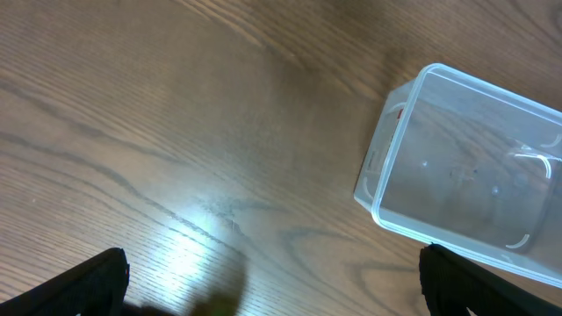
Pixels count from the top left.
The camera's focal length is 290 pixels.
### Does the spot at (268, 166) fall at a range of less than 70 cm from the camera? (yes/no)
yes

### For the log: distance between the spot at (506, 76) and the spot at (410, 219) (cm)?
25.3 cm

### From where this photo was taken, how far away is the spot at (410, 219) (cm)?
40.6 cm

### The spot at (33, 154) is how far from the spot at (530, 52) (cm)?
69.4 cm

